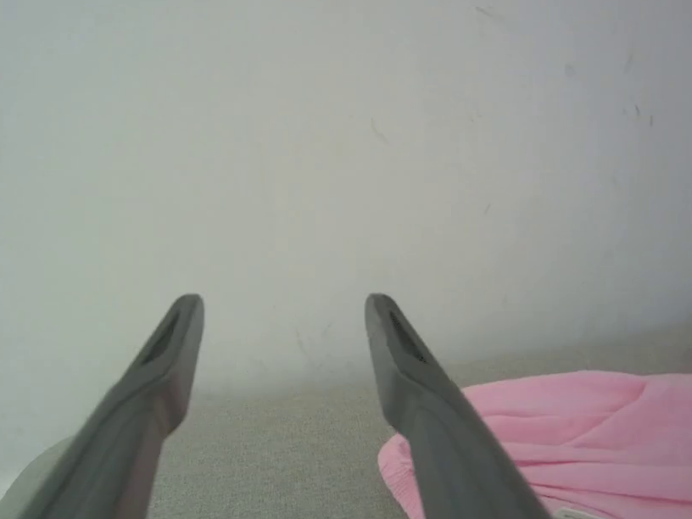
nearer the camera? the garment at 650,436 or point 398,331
Point 398,331, by the look of it.
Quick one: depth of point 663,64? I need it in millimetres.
Roughly 446 millimetres.
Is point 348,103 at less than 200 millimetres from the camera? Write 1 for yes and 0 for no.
0
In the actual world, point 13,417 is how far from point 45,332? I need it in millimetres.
Best guess: 153 millimetres.
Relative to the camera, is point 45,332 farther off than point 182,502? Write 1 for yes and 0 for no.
1
